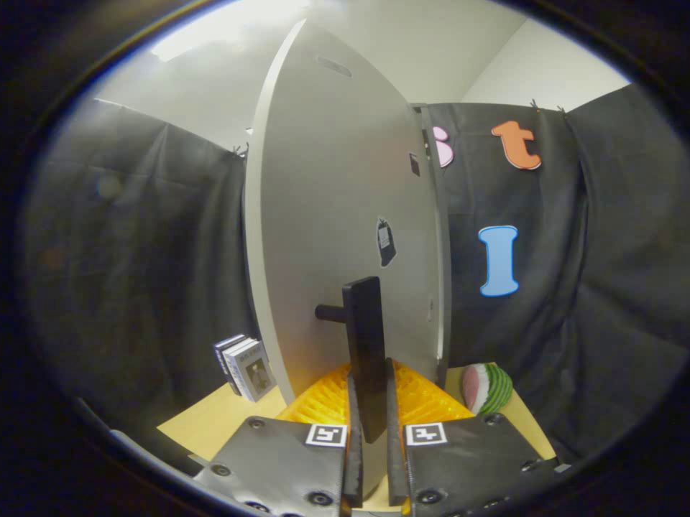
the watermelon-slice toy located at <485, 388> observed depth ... 474 mm
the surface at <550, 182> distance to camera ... 571 mm
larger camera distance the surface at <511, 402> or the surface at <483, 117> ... The surface at <483, 117>
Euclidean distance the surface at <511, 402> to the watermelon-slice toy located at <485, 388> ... 135 mm
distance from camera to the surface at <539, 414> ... 611 mm
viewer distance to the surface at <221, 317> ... 864 mm
